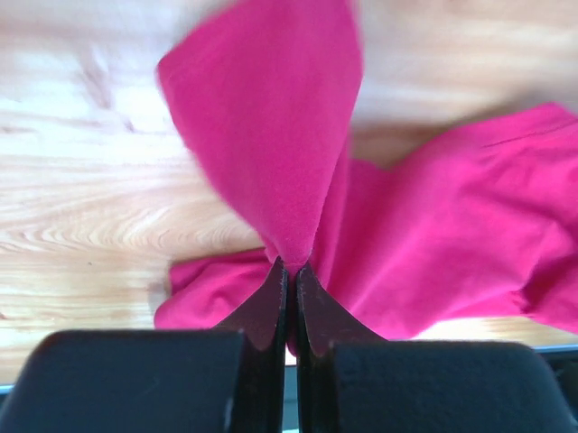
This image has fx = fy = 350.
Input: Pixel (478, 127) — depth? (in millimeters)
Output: 268
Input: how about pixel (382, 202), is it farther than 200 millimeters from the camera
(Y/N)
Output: Y
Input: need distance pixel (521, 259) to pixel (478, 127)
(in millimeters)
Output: 118
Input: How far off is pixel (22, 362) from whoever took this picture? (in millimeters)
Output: 325
